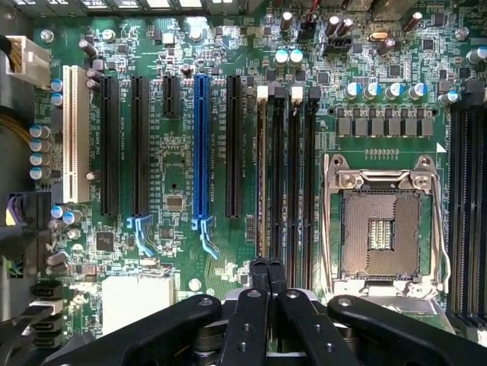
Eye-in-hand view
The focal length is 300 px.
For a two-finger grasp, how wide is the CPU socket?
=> 48 millimeters
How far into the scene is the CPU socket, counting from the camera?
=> 193 millimeters
